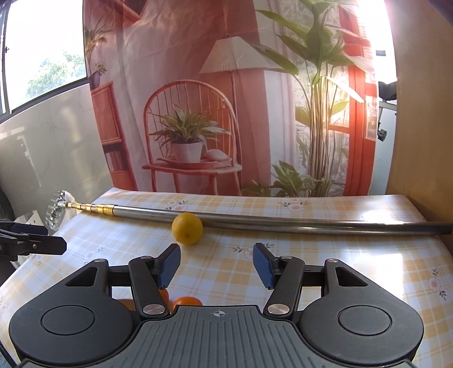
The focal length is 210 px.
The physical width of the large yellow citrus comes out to 2.1 in.
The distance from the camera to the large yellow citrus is 13.9 in.
